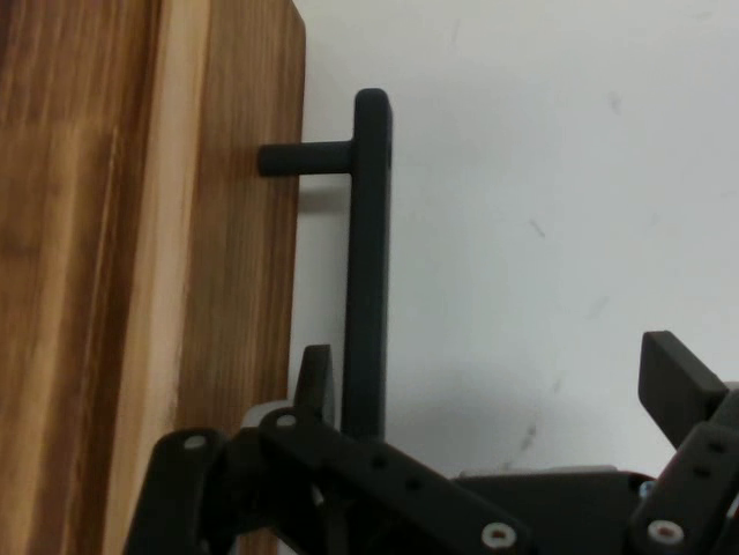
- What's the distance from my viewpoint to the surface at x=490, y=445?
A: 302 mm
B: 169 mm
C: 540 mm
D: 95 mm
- A
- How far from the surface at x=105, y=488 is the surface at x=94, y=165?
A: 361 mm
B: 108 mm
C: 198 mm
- B
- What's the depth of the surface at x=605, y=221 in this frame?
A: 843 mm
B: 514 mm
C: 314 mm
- C
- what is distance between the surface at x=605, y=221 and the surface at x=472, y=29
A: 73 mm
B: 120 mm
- B
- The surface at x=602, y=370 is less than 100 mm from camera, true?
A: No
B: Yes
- A
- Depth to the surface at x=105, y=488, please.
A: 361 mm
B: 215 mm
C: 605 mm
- B
